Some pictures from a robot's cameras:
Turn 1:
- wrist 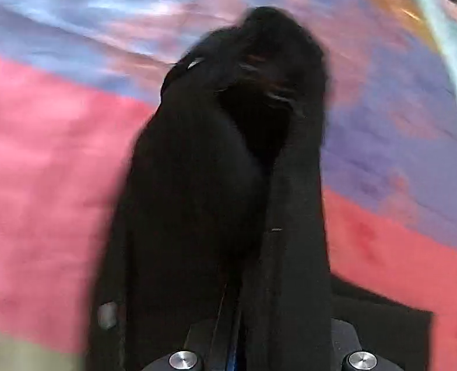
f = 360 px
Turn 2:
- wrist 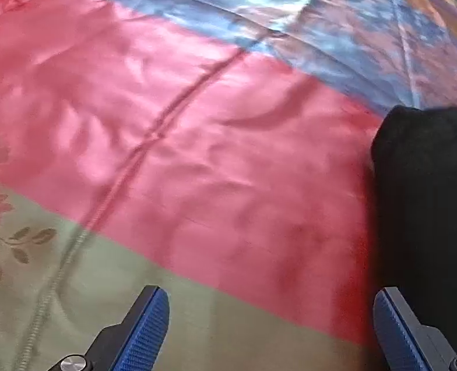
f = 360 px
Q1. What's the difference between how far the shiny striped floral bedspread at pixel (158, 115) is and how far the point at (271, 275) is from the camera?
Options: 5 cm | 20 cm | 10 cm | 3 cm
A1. 5 cm

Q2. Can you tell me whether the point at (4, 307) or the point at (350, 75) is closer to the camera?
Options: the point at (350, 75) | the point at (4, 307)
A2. the point at (4, 307)

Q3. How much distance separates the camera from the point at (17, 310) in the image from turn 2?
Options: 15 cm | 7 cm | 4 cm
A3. 15 cm

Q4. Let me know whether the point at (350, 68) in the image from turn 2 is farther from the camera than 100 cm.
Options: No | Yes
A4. No

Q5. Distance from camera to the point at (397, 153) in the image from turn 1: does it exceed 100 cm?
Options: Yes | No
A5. No

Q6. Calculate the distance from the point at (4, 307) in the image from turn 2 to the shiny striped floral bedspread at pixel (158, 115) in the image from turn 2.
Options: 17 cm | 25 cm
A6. 17 cm

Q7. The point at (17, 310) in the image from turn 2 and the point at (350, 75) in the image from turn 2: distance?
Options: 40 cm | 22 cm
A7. 40 cm

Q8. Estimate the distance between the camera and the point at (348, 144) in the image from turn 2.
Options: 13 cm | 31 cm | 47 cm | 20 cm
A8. 31 cm

